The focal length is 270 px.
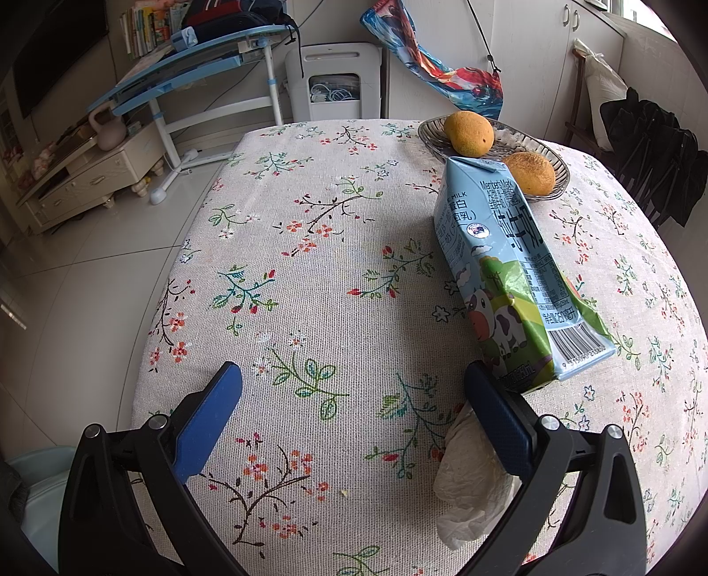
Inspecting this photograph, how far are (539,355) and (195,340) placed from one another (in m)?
0.148

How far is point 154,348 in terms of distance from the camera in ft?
0.376

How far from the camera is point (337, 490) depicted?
83mm

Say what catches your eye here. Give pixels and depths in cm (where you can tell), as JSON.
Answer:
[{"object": "blue desk", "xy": [190, 66]}, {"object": "woven bowl", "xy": [562, 173], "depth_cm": 18.0}, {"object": "white appliance", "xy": [336, 79], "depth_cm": 81.7}, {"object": "floral tablecloth", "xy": [319, 248], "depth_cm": 15.1}, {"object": "crumpled white tissue", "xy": [468, 478], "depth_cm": 7.1}]

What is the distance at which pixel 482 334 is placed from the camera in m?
0.107

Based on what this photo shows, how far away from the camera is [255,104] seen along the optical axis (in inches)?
34.25

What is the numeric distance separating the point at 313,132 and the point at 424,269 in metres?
0.188

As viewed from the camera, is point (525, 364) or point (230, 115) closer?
point (525, 364)

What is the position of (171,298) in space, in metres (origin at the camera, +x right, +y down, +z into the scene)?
(-0.104, 0.007, 0.132)

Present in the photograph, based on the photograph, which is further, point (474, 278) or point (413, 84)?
point (413, 84)

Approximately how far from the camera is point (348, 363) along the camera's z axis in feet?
0.375

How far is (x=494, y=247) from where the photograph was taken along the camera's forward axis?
103 mm

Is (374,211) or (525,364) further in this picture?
(374,211)

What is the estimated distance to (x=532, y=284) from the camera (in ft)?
0.304

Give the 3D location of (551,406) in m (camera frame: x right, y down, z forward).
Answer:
(0.095, 0.057, 0.095)

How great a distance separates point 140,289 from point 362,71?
3.550ft

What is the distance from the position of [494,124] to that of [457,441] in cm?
30.8

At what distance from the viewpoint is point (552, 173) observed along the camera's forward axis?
0.158m
